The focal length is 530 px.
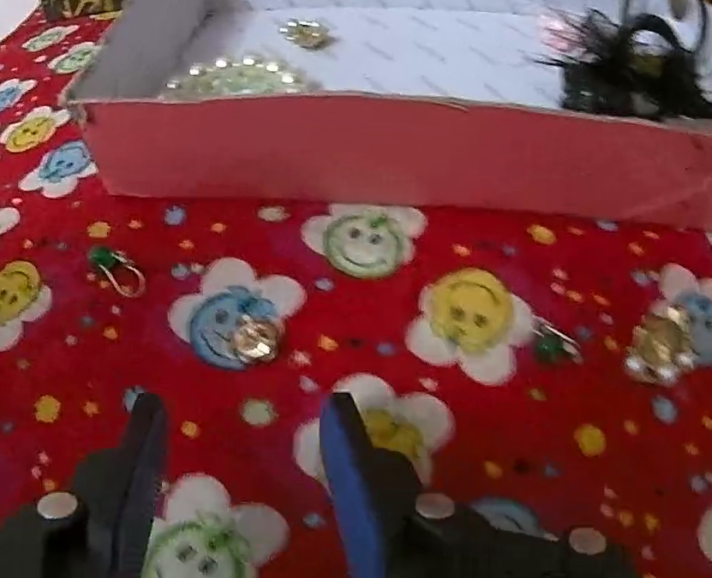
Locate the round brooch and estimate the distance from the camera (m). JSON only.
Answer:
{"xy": [257, 341], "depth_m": 0.153}

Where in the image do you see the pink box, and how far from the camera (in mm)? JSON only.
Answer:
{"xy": [409, 161], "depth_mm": 161}

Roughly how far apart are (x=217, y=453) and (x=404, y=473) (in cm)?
6.1

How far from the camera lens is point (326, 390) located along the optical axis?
0.144 meters

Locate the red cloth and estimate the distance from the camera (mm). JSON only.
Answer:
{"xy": [538, 452], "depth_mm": 134}

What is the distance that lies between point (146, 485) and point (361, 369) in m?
0.073

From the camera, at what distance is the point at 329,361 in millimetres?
149

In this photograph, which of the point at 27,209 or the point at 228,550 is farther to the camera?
the point at 27,209

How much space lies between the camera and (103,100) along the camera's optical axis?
14.6 centimetres

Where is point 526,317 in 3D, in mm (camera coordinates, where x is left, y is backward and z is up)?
(-54, -158, -9)

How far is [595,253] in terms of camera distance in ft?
0.565

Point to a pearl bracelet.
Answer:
[238,81]

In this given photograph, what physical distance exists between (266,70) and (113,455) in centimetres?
18.2

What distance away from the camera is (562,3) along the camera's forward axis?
0.855ft

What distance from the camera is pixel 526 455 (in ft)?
0.437

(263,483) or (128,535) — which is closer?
(128,535)

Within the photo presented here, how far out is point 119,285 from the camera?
0.539 ft

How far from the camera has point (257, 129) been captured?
0.153 meters

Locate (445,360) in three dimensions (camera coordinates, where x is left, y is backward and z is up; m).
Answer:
(-0.026, -0.150, -0.021)

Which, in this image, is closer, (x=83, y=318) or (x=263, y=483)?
(x=263, y=483)

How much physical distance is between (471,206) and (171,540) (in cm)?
14.1
